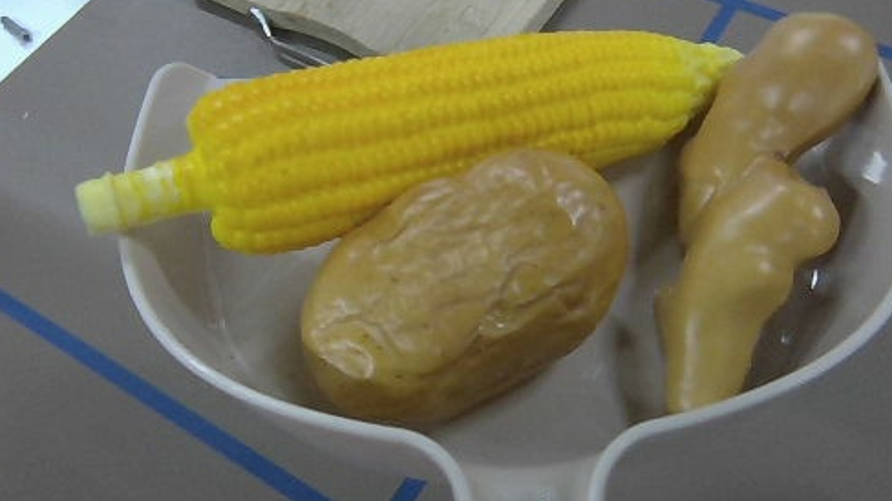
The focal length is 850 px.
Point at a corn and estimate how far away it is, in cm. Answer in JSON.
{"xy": [302, 152], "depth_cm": 17.9}
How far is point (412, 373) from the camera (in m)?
0.17
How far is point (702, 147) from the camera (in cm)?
20.6
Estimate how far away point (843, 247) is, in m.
0.20
